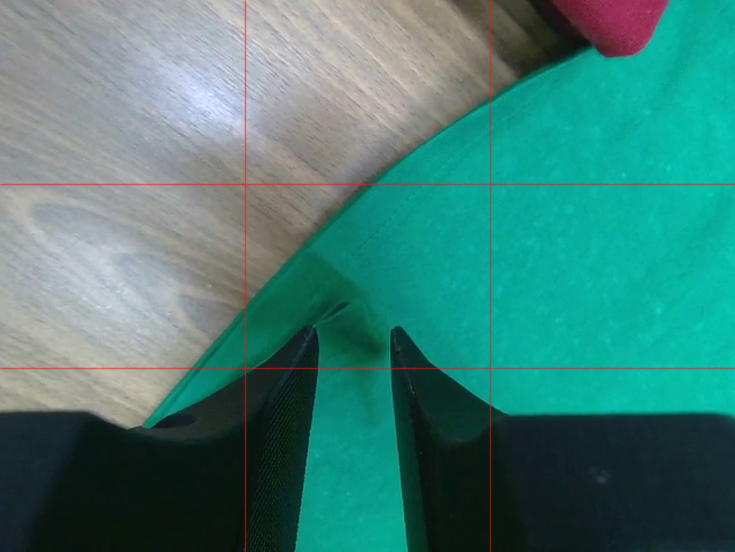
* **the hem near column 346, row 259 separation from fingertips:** 28 millimeters.
